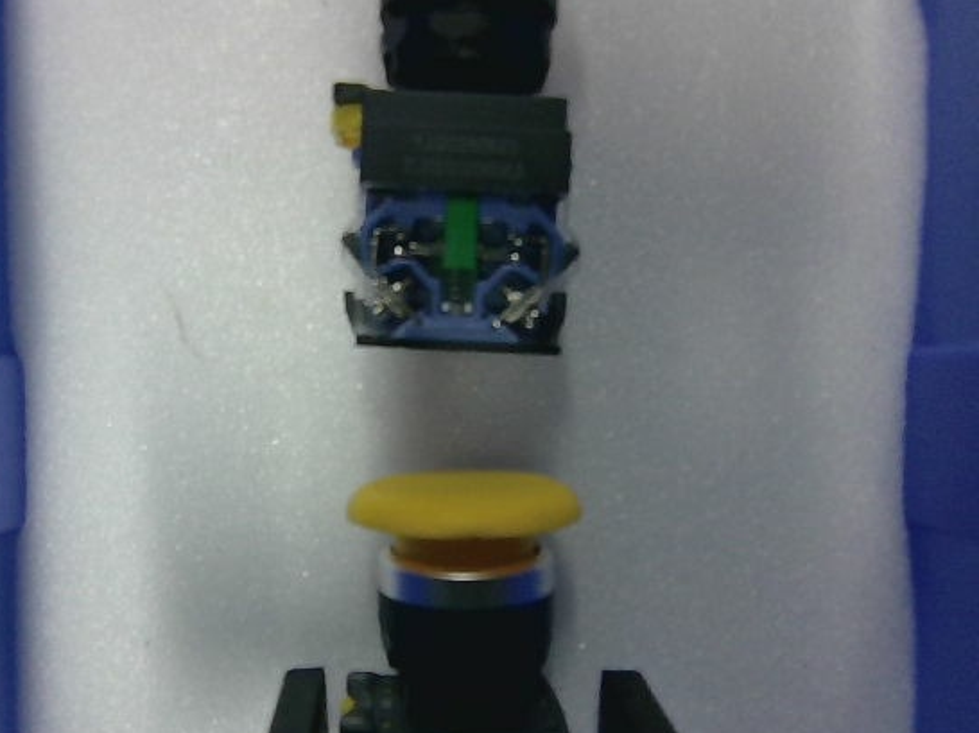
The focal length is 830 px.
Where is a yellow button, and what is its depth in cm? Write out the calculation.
Location: (431, 506)
Opposite edges: (350, 505), (578, 505)
Span in the image = 578 - 350 = 228 px
Real span ≈ 3.9 cm
Depth = focal length * real span / span in the image = 830 * 3.9 / 228 = 14.2 cm
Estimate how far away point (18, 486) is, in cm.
15.7
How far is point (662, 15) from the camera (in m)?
0.156
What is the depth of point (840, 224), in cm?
15.6
